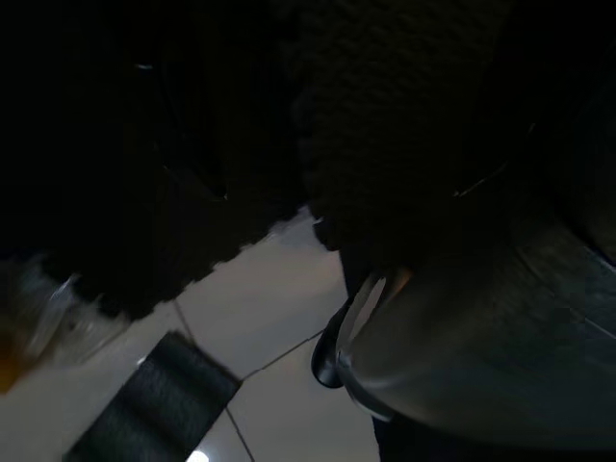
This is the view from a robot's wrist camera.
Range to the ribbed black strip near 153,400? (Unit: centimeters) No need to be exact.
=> Roughly 54 centimeters from the viewpoint.
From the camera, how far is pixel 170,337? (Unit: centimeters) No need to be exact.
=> Its depth is about 56 centimeters.
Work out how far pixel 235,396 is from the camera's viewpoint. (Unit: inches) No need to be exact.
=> Roughly 22 inches from the viewpoint.
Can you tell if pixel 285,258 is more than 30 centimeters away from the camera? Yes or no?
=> Yes
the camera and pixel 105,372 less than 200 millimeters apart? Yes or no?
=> No
